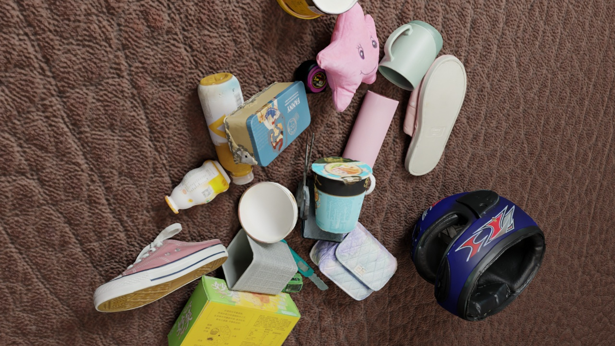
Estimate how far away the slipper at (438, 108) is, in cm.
92.1
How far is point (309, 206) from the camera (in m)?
0.878
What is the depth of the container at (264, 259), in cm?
85.4
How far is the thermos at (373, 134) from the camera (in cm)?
86.3
